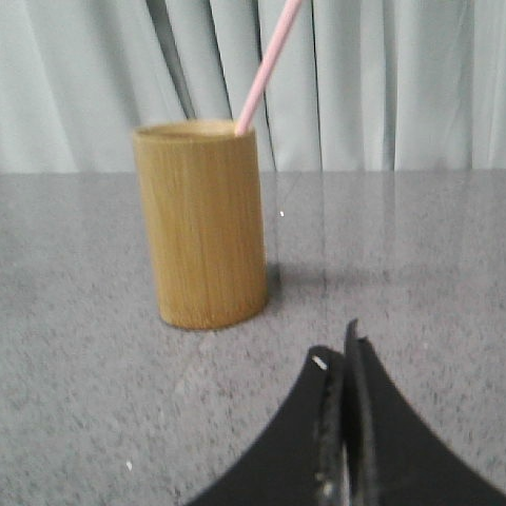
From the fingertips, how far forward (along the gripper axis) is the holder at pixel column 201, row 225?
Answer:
about 8.5 in
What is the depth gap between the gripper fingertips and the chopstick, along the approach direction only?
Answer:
about 9.5 in
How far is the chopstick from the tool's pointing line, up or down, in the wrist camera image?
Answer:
up 2.4 in
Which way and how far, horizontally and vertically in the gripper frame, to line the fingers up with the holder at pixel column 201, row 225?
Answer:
left 3.5 in, then down 1.4 in
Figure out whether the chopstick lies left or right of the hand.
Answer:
left
